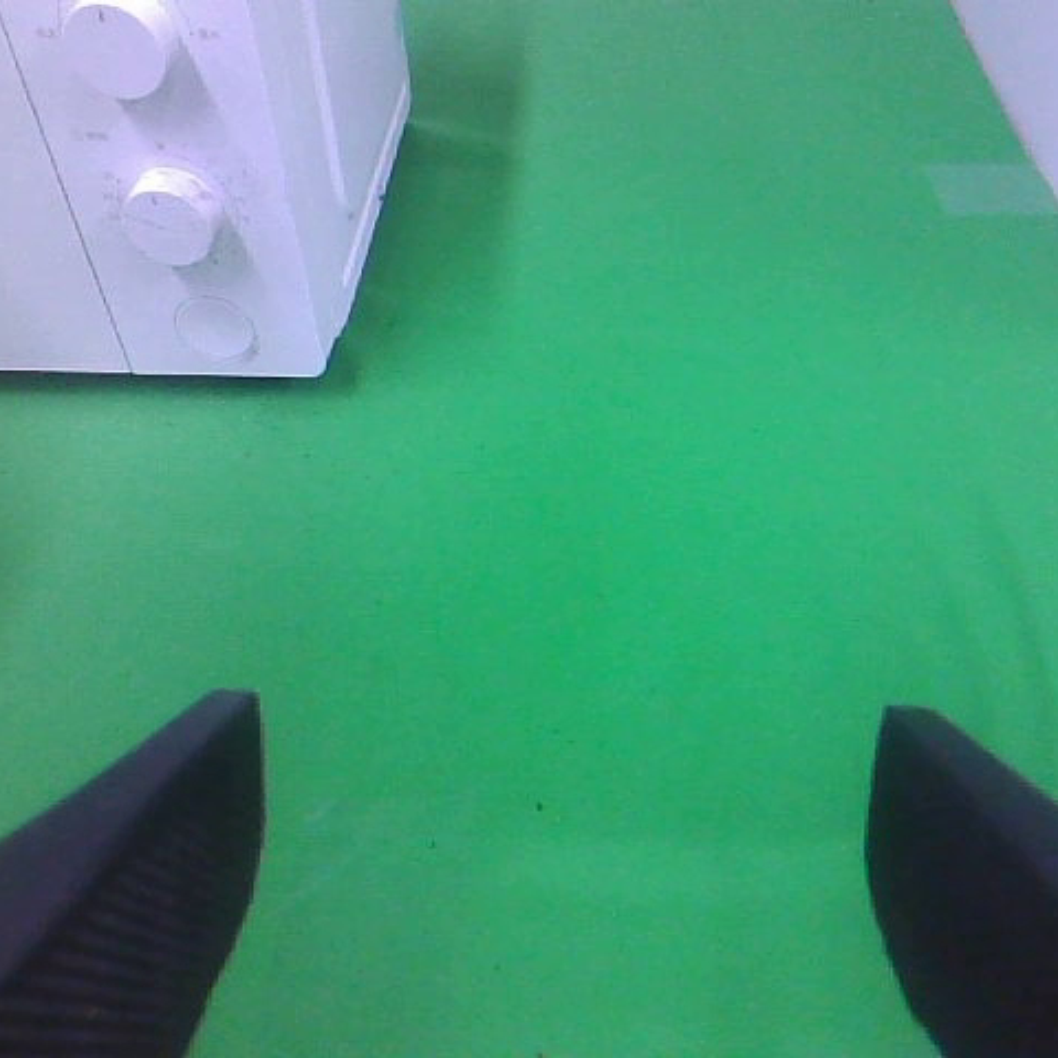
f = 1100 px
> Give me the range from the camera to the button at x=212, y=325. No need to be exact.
Along the camera's viewing axis, the button at x=212, y=325 is 50cm out.
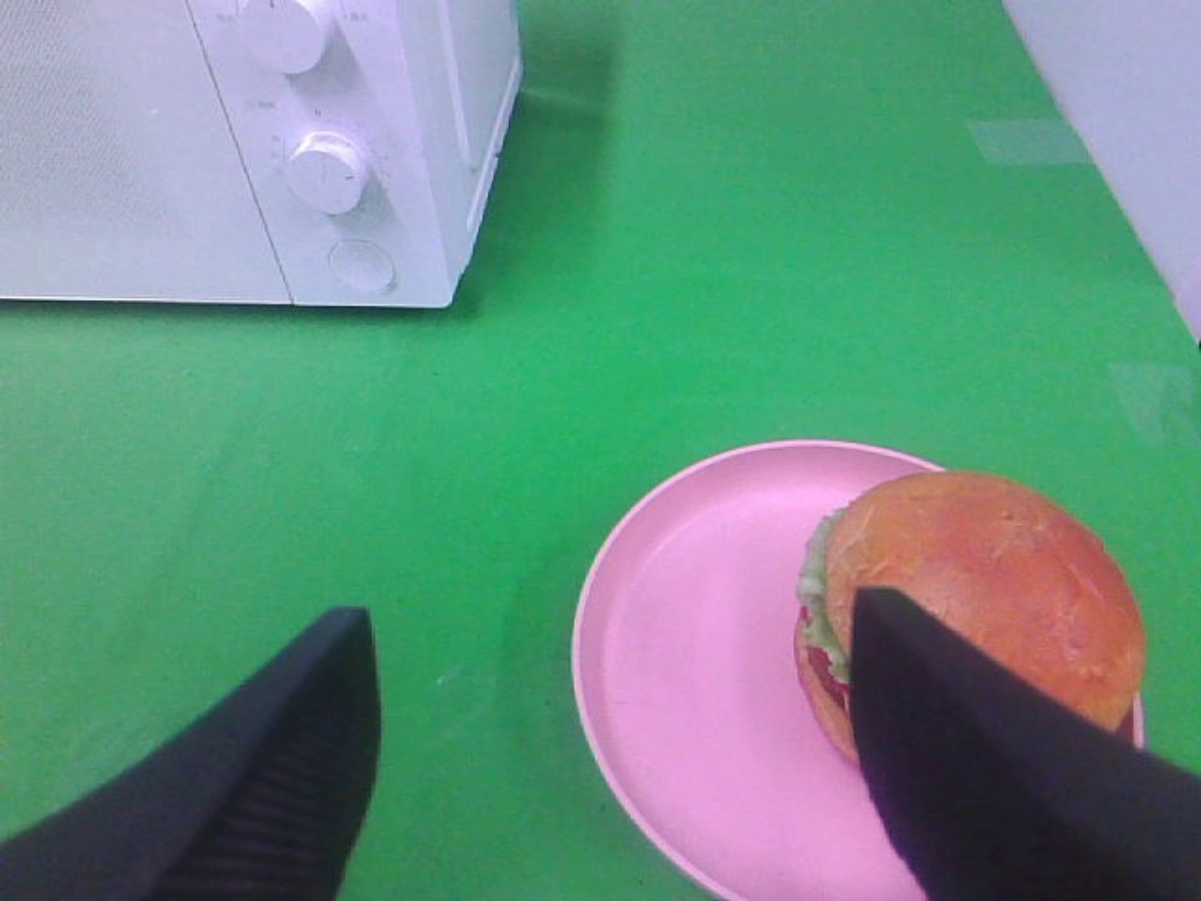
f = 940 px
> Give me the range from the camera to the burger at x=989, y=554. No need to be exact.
Along the camera's viewing axis, the burger at x=989, y=554 is 32cm out.
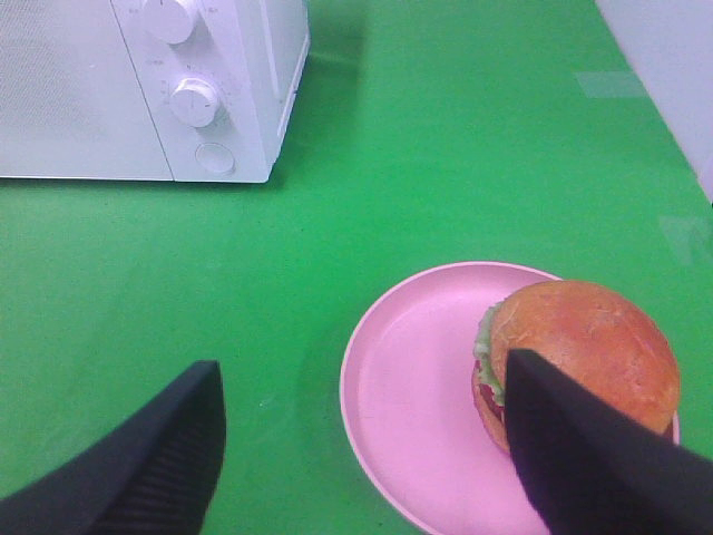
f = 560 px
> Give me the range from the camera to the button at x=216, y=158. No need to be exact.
Along the camera's viewing axis, the button at x=216, y=158 is 51cm out.
